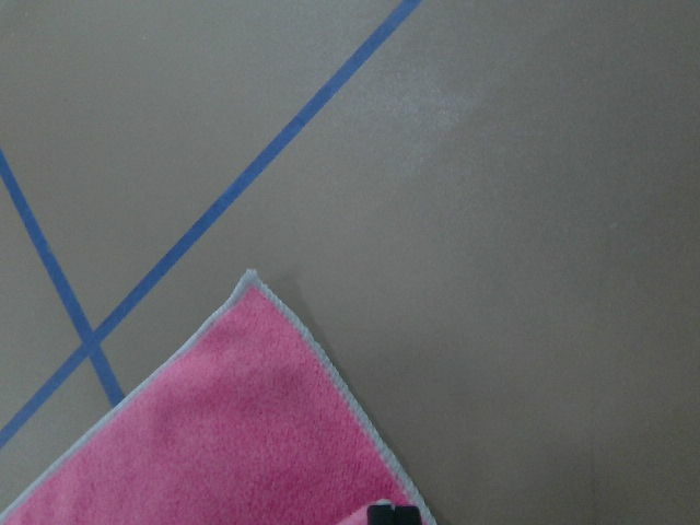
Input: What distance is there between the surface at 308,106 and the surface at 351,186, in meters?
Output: 0.062 meters
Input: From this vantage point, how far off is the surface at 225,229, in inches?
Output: 11.6 inches
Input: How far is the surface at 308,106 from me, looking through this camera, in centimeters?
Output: 29.4 centimeters
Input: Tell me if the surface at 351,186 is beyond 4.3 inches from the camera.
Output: yes
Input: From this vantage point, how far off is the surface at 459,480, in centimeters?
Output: 20.9 centimeters
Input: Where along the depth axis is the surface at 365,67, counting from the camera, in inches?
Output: 11.2 inches
